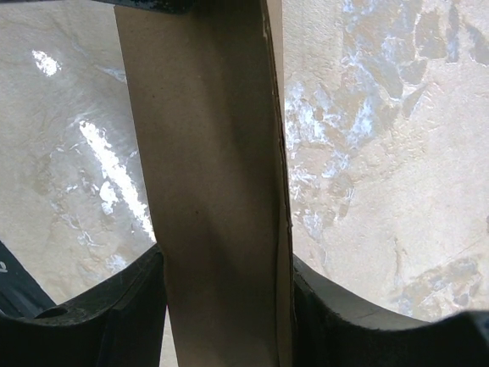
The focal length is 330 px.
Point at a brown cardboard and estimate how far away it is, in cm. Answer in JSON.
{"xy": [202, 76], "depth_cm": 9.8}
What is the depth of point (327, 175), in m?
0.226
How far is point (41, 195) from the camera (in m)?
0.201
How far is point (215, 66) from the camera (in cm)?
9.6
